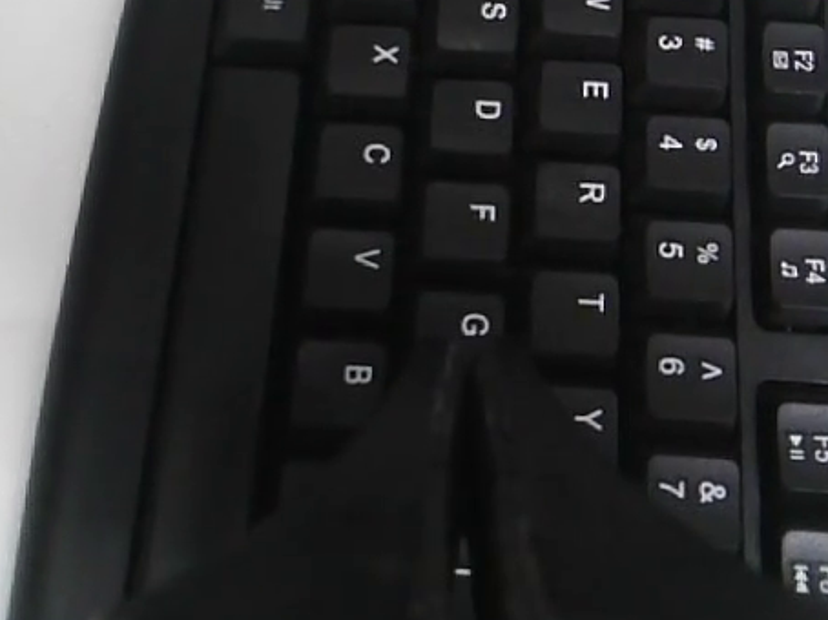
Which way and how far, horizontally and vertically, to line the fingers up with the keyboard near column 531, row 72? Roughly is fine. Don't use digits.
One centimetre right; four centimetres up.
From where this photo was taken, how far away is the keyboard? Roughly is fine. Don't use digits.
Sixteen centimetres.
